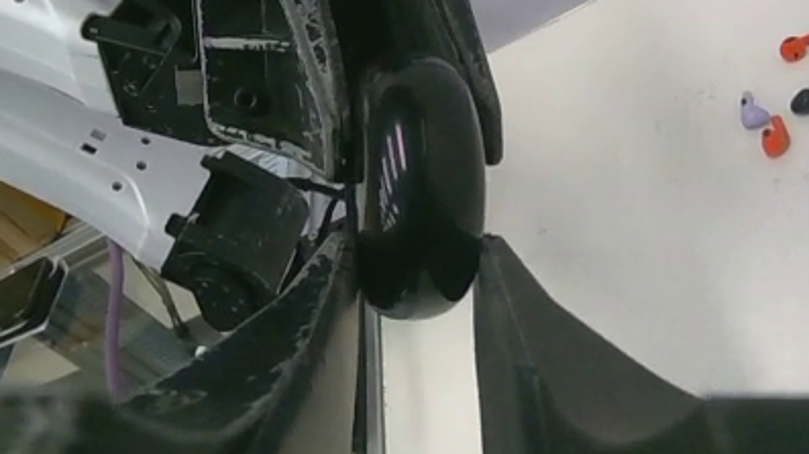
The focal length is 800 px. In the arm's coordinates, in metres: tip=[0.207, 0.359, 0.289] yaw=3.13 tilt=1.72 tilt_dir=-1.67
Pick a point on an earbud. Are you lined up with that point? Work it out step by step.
Earbud: pixel (757, 119)
Spot straight below the gripper: (419, 250)
Gap right in the image ≈ 0.087 m
Gap up in the image ≈ 0.280 m
Image right, in the arm's axes = (cos(yaw), sin(yaw)) = (cos(3.13), sin(3.13)) = (-1.000, 0.012)
Image up, in the arm's axes = (-sin(yaw), cos(yaw)) = (-0.012, -1.000)
Move = gap right × image right + gap up × image up = 0.087 × (-1.000, 0.012) + 0.280 × (-0.012, -1.000) = (-0.090, -0.279) m
Goal = tip + move = (0.207, 0.359) + (-0.090, -0.279) = (0.117, 0.080) m
Length of the move = √((-0.090)² + (-0.279)²) = 0.293 m
Lined up (within 0.02 m)? 0.293 ≥ 0.02, so no
